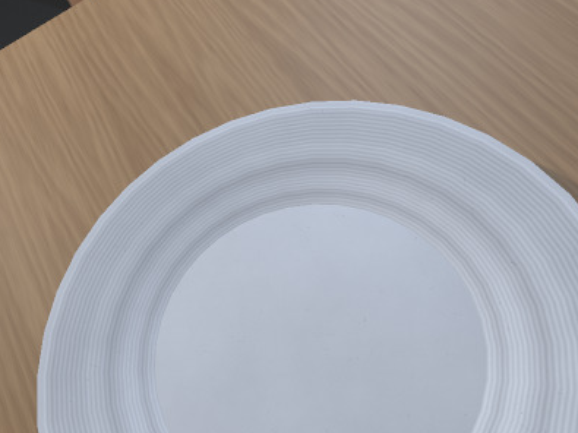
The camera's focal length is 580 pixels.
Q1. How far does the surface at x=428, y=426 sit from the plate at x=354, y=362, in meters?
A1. Around 0.04 metres.

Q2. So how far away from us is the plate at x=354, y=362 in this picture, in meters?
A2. Around 0.26 metres.

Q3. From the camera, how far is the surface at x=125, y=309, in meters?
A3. Around 0.29 metres.

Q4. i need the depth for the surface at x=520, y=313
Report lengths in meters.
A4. Around 0.26 metres.

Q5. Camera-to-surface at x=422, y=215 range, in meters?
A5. Around 0.29 metres.

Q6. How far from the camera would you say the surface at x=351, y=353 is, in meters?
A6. Around 0.27 metres.

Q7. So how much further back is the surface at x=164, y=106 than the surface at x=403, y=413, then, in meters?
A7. Around 0.12 metres.

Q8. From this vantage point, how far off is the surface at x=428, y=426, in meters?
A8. Around 0.25 metres.

